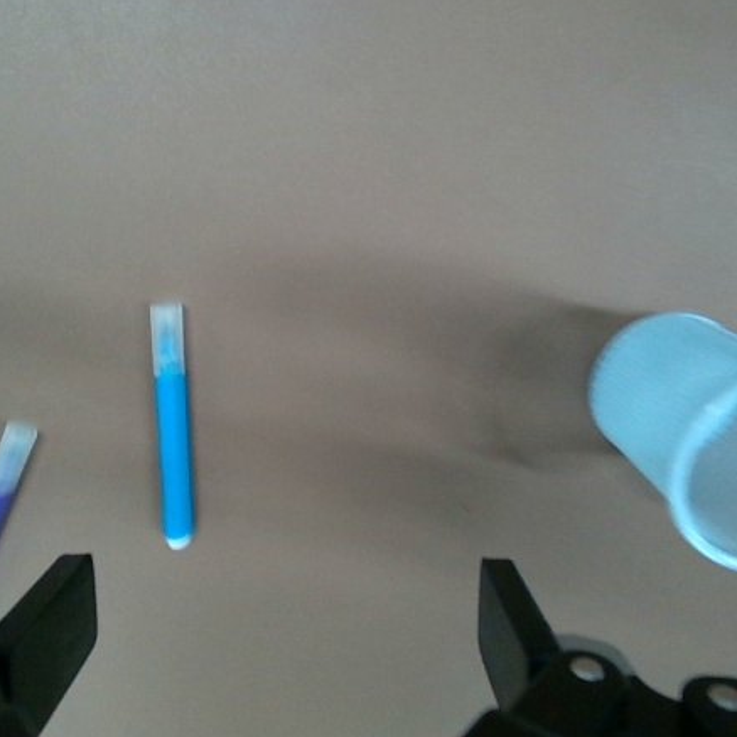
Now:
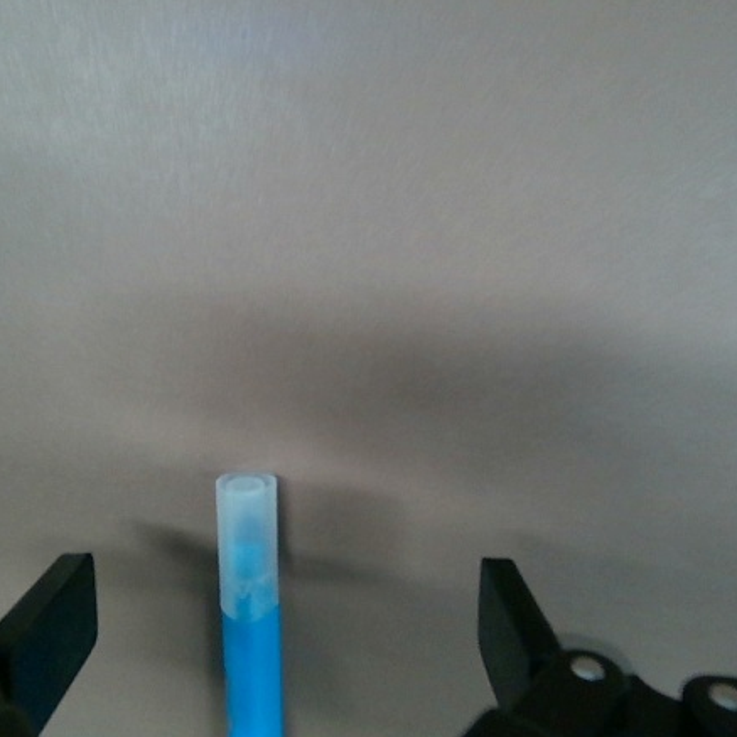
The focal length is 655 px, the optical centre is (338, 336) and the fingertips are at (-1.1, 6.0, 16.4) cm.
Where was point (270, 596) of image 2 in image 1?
[179, 367]
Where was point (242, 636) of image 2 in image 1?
[163, 386]
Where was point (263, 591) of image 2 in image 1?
[175, 363]
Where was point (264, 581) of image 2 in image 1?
[176, 358]
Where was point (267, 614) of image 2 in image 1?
[177, 376]
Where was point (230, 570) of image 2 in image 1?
[158, 352]
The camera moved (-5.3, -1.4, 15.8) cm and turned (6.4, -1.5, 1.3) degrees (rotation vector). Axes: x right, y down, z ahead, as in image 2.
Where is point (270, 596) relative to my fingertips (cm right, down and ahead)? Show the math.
Same point in image 1: (179, 367)
Lens distortion: small
With the camera's turn undone = (179, 367) rotated by (-6.4, 1.5, -1.3) degrees = (197, 444)
Disparity in y = 444 − 596 = -152 px
Pixels from centre = 444 − 336 = 108 px
Depth = (focal length × move down − pixels from centre × move ahead) / disparity = (655 × (-1.4) − 108 × 15.8) / (-152) = (-917 − 1706.4) / (-152) = -2623.4 / (-152) = 17.3 cm
Right of the camera = (x − centre x) × depth / focal length = (270 − 338) × 17.3 / 655 = -1.8 cm
Down from the camera = (y − centre y) × depth / focal length = (596 − 336) × 17.3 / 655 = 6.9 cm
From the fingertips = (right, down, depth) − fingertips = (-1.8, 6.9, 17.3) − (-1.1, 6.0, 16.4) = (-0.7, 0.9, 0.9) cm
Would the fingertips close on that exact spot? maybe
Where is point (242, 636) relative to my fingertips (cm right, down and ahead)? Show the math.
Same point in image 1: (163, 386)
Lens distortion: small
With the camera's turn undone = (163, 386) rotated by (-6.4, 1.5, -1.3) degrees = (181, 464)
Disparity in y = 464 − 636 = -172 px
Pixels from centre = 464 − 336 = 128 px
Depth = (focal length × move down − pixels from centre × move ahead) / disparity = (655 × (-1.4) − 128 × 15.8) / (-172) = (-917 − 2022.4) / (-172) = -2939.4 / (-172) = 17.1 cm
Right of the camera = (x − centre x) × depth / focal length = (242 − 338) × 17.1 / 655 = -2.5 cm
Down from the camera = (y − centre y) × depth / focal length = (636 − 336) × 17.1 / 655 = 7.8 cm
From the fingertips = (right, down, depth) − fingertips = (-2.5, 7.8, 17.1) − (-1.1, 6.0, 16.4) = (-1.4, 1.8, 0.7) cm
Would the fingertips close on that exact spot? no
